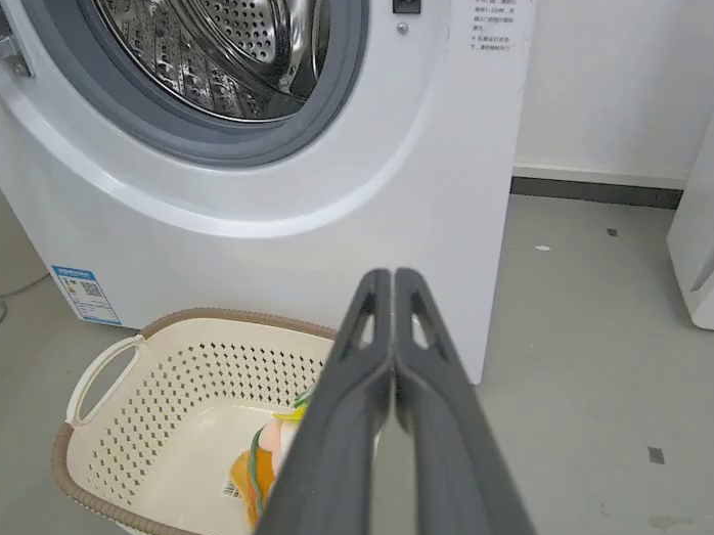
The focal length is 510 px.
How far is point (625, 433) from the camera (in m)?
0.626
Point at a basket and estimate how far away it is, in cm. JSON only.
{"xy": [219, 370], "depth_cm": 64.1}
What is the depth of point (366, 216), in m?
0.510
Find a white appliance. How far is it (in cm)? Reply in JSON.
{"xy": [224, 63], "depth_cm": 83.4}
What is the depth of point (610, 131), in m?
0.921
